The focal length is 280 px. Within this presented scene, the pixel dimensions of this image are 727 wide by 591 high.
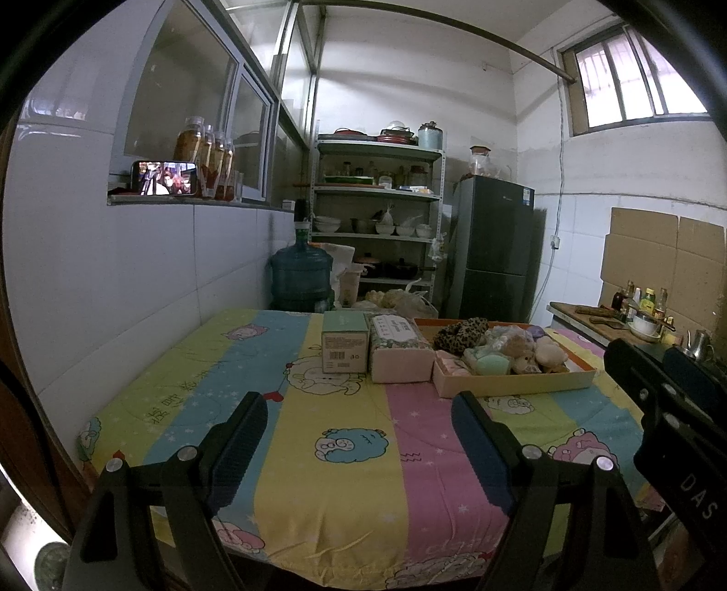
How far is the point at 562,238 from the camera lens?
1.749 m

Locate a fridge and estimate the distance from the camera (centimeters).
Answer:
(492, 259), 198.5 centimeters

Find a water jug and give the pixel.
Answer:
[299,278]

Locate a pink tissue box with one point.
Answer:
[398, 349]

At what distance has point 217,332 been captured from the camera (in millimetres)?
510

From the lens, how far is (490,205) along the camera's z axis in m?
1.866

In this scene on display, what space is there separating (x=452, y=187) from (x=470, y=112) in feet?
2.809

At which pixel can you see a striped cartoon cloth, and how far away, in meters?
(345,438), 0.264 meters

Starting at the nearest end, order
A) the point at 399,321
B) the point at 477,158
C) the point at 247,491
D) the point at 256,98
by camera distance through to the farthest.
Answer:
the point at 247,491, the point at 399,321, the point at 256,98, the point at 477,158

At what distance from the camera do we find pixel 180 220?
18.14 inches

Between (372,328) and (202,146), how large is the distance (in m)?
0.525

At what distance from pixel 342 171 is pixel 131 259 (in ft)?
7.129

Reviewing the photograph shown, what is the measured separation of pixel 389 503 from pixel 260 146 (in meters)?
1.418

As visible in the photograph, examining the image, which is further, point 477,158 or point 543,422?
point 477,158

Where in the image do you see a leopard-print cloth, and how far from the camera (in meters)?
[460, 333], 0.452 meters

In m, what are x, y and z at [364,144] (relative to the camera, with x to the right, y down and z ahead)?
(0.011, -1.163, 1.943)

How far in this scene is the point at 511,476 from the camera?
0.058 meters

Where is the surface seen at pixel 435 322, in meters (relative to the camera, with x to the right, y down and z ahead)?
(0.145, 0.053, 0.555)

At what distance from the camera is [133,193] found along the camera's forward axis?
32.6cm

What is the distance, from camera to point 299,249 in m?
1.148

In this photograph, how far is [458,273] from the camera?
6.986 ft

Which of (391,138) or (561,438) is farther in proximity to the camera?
(391,138)

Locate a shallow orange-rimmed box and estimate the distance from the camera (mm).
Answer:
[515,381], 338 mm
